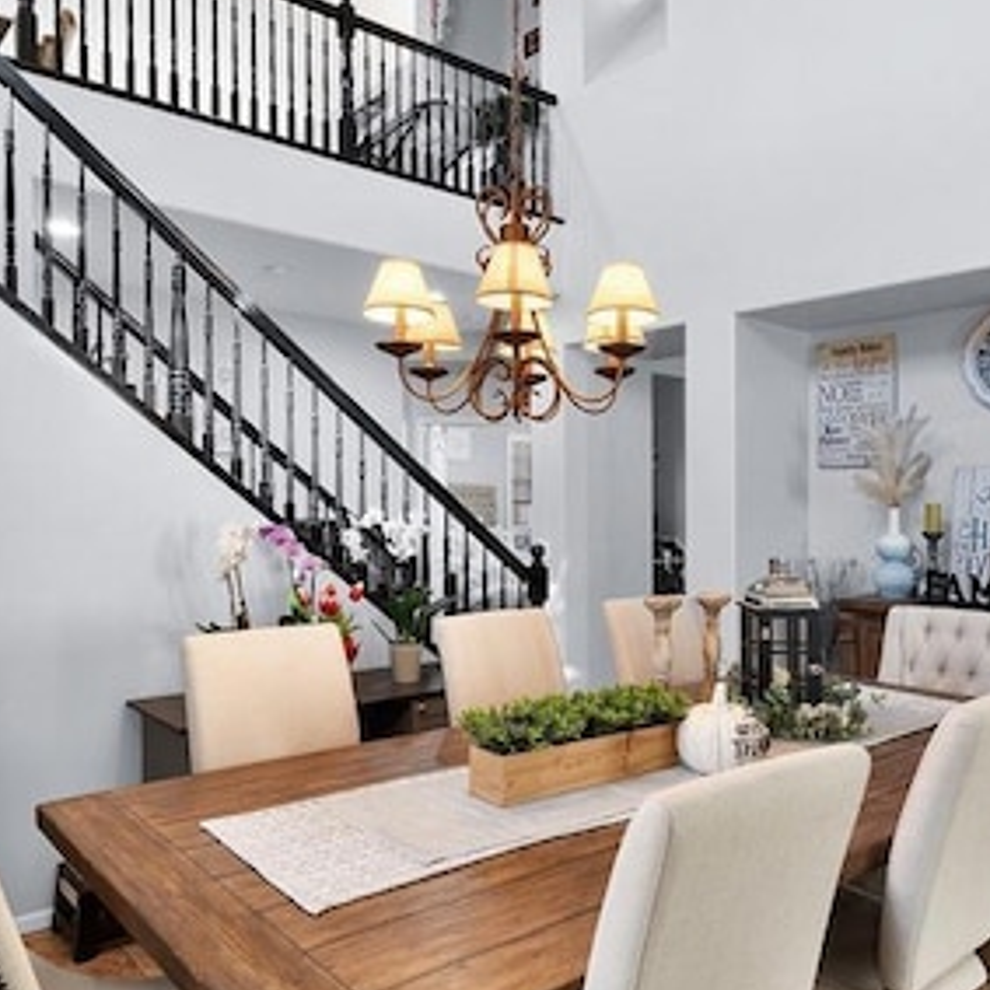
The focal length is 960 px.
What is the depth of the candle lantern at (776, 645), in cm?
255.7
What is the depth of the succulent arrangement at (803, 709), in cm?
242.0
